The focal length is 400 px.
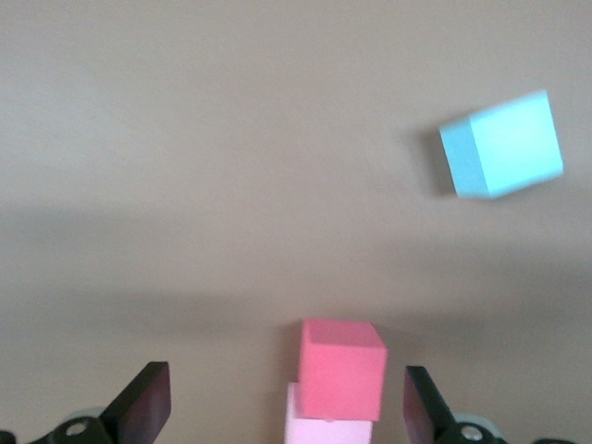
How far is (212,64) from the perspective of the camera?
0.33 meters

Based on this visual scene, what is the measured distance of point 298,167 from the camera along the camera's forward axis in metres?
0.34

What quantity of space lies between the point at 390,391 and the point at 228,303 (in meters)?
0.17

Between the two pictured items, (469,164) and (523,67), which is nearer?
(469,164)

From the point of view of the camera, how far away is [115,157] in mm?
329

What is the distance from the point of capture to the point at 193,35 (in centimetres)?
32.3

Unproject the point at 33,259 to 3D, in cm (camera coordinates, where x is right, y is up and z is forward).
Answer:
(-21.7, -3.1, 33.4)

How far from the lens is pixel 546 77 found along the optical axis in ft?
1.10

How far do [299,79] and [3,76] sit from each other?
23.1cm

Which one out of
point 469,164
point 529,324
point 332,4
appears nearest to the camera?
point 469,164

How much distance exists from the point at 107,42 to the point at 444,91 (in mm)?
275

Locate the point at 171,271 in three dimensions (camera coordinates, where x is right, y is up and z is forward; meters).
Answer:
(-0.105, -0.042, 0.339)

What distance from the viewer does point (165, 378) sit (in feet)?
0.49

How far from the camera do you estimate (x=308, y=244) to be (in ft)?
1.12

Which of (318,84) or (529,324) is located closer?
(318,84)

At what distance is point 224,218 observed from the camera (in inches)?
13.24

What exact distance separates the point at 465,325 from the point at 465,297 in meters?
0.03
